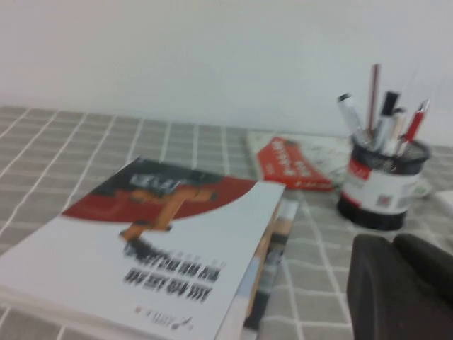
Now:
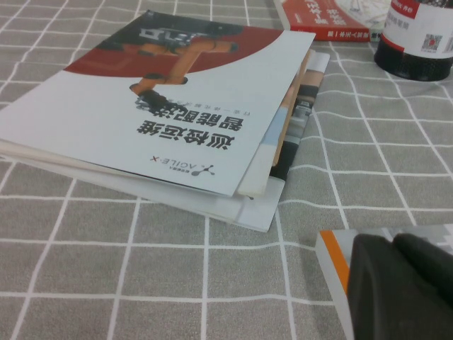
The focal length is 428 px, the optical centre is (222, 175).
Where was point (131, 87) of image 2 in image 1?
[121, 233]
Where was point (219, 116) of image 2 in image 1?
[198, 265]
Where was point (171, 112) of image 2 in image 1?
[156, 260]
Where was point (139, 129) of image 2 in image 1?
[125, 277]
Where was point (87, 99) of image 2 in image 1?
[79, 245]
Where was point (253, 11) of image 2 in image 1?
[232, 159]
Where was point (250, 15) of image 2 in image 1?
[228, 163]
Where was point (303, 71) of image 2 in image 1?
[274, 221]
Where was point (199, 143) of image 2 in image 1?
[179, 293]
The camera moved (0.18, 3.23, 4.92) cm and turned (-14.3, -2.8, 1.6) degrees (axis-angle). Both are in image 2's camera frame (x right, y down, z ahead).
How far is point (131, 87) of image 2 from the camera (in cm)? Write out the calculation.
Match in image 1: (121, 233)
Lens distortion: small
With the camera's turn undone = (121, 233) rotated by (14.3, 2.8, -1.6) degrees = (143, 128)
Parallax in y = 128 - 87 = 41 px
Pixels from centre = 128 - 175 = -47 px
Depth = (focal length * move down - pixels from centre * move ahead) / parallax = (428 * 3.23 - (-47) * 4.92) / 41 = (1382.44 - (-231.24)) / 41 = 1613.68 / 41 = 39.4 cm
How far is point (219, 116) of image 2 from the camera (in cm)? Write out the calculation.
Match in image 1: (198, 265)
Lens distortion: small
With the camera's turn undone = (198, 265) rotated by (14.3, 2.8, -1.6) degrees = (220, 157)
Parallax in y = 157 - 116 = 41 px
Pixels from centre = 157 - 175 = -18 px
Depth = (focal length * move down - pixels from centre * move ahead) / parallax = (428 * 3.23 - (-18) * 4.92) / 41 = (1382.44 - (-88.56)) / 41 = 1471 / 41 = 35.9 cm
